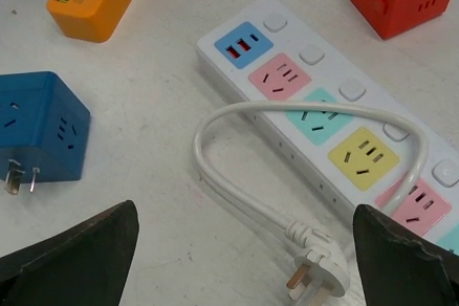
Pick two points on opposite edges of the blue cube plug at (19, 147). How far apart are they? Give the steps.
True span ~ 8.5 cm
Edges: (12, 193), (32, 72)
Apparent span = sqrt((32 - 12)**2 + (193 - 72)**2) = 123 px
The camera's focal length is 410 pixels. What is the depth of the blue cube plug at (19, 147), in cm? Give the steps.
Distance = focal length * true span / apparent span = 410 * 8.5 / 123 = 28.3 cm
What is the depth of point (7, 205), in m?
0.308
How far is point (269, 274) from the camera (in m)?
0.268
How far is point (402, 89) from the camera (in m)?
0.315
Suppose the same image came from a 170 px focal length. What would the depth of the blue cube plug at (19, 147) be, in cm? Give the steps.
Distance = focal length * true span / apparent span = 170 * 8.5 / 123 = 11.7 cm
